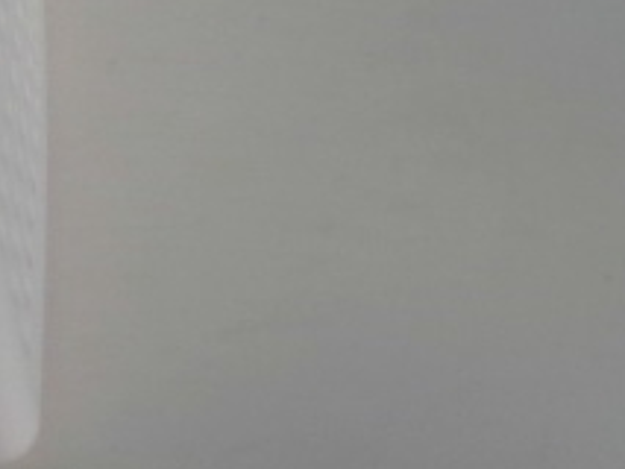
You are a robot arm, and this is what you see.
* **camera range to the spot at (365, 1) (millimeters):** 450
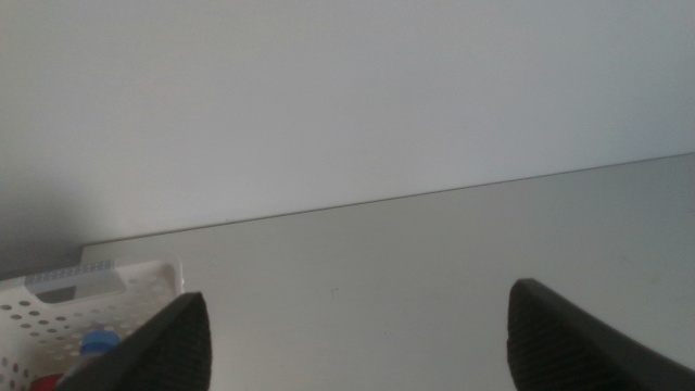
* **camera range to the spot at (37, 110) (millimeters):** 471
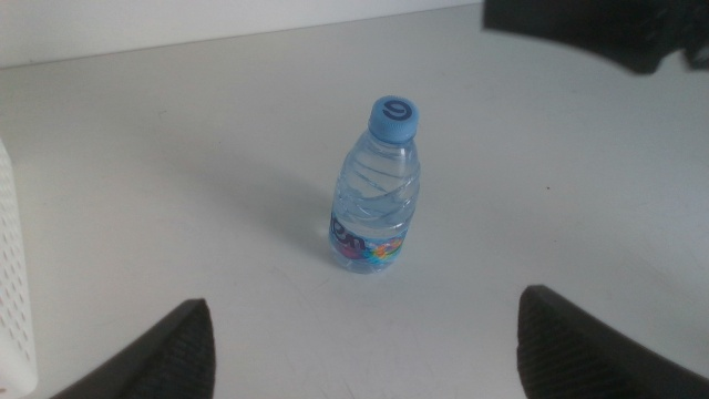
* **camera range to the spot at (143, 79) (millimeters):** 567
